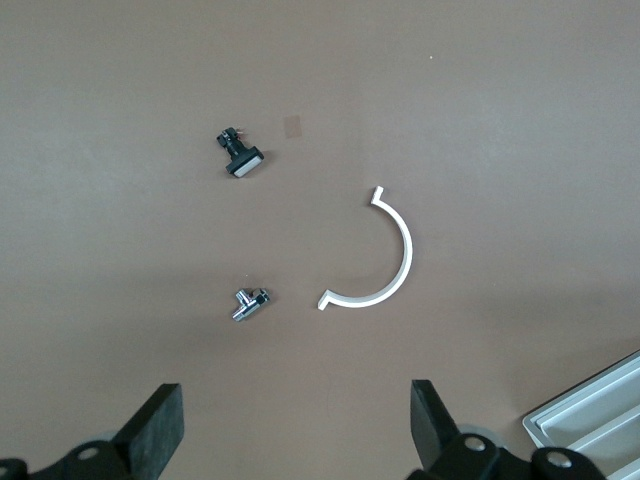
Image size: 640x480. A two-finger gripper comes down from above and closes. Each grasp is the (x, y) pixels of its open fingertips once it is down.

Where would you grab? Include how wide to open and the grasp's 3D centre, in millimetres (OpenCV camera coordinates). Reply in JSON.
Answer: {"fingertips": [[235, 285], [259, 314]], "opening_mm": 56, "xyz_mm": [-111, 82, 573]}

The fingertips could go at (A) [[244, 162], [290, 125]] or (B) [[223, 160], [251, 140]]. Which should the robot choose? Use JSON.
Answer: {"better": "B", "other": "finger_hits_object"}

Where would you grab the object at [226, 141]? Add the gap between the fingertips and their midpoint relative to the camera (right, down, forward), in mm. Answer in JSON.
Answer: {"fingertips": [[219, 168], [250, 140]], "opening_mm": 60, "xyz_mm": [-125, -127, 548]}

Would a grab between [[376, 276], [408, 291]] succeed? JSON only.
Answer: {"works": true}

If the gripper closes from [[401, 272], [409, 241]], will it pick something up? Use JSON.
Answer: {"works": false, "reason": "too_narrow"}

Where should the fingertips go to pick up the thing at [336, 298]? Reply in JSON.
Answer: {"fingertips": [[390, 269], [409, 278]]}

